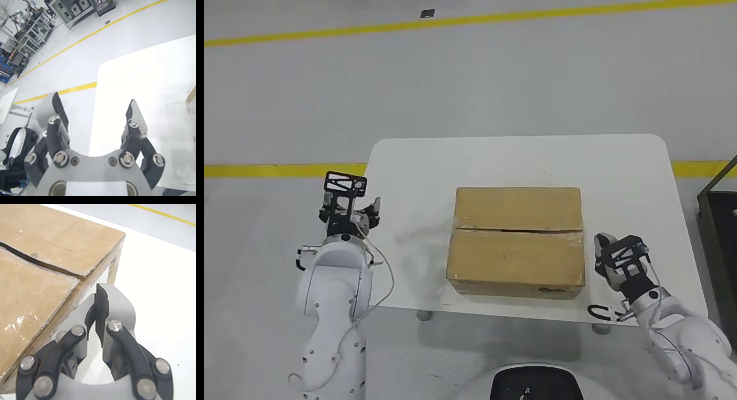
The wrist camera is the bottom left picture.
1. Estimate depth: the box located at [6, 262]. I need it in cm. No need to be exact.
That's 15 centimetres.
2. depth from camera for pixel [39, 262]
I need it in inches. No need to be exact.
The camera is 6 inches from pixel [39, 262].
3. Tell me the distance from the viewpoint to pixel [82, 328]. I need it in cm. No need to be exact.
I'd say 9 centimetres.
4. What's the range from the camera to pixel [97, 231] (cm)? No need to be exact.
Roughly 19 centimetres from the viewpoint.
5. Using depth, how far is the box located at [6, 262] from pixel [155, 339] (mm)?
I'd say 294 millimetres.
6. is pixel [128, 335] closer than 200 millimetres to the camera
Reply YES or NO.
YES
